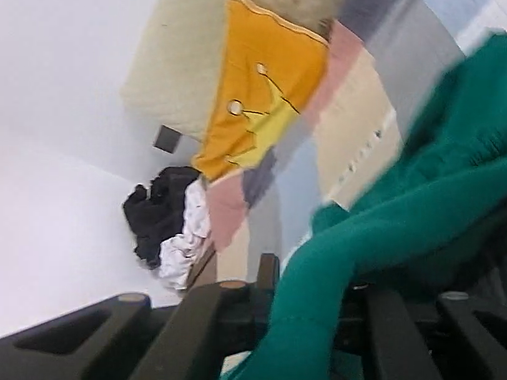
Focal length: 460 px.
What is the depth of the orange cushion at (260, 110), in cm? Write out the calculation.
True span ≈ 44.1 cm
Opposite edges: (248, 168), (280, 16)
Span in pixels = sqrt((280 - 248)^2 + (168 - 16)^2) = 155 px
Depth = focal length * true span / span in pixels = 460 * 44.1 / 155 = 130.9 cm
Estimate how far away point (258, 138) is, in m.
1.320
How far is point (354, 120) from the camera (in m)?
0.900
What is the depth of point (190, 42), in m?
1.426
